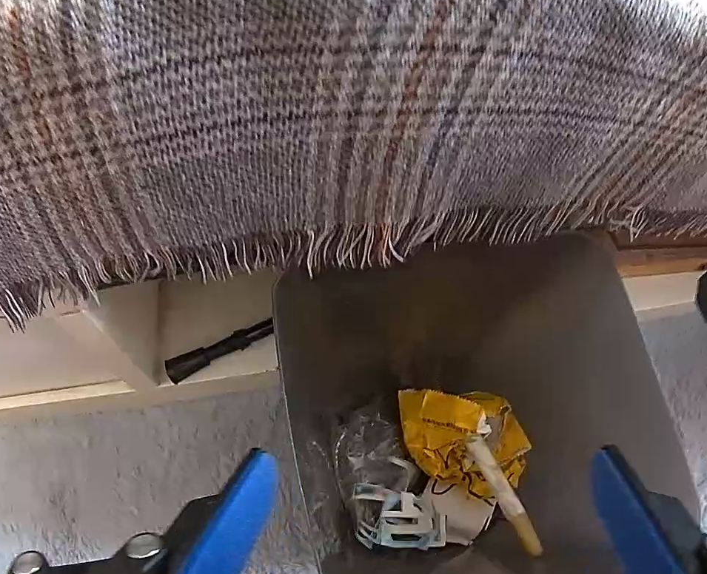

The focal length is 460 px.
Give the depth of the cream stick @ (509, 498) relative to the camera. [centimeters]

26.9 centimeters

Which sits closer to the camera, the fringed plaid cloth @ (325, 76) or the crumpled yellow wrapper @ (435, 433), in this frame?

the fringed plaid cloth

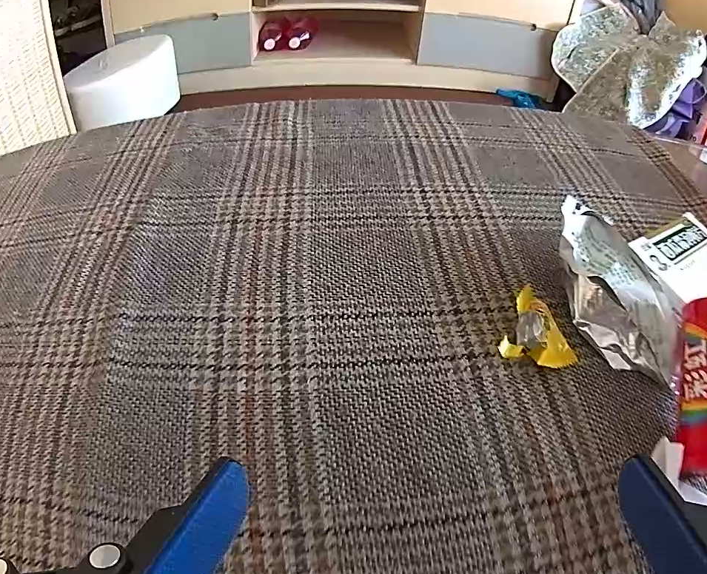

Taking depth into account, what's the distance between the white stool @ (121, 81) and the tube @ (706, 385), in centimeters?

122.9 centimeters

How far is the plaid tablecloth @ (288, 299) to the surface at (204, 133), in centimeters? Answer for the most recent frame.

20.9 centimeters

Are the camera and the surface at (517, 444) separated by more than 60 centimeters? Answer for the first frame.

no

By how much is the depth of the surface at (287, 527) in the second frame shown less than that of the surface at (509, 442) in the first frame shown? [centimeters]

15.4 centimeters

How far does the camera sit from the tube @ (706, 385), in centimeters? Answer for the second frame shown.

16.1 centimeters

